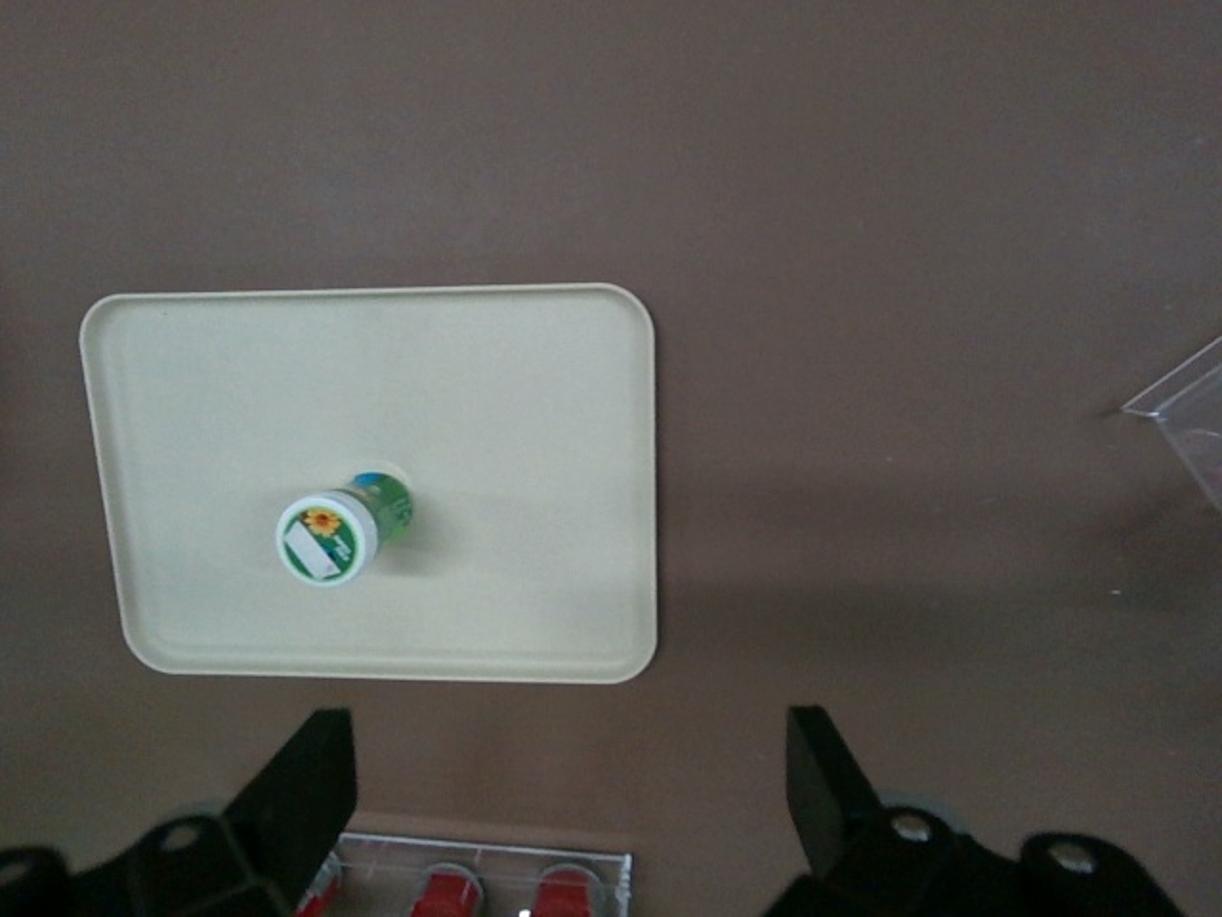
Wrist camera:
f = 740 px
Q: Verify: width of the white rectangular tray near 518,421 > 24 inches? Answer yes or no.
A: No
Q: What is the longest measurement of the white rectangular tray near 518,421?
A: 15 inches
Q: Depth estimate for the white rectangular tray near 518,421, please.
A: 19 inches
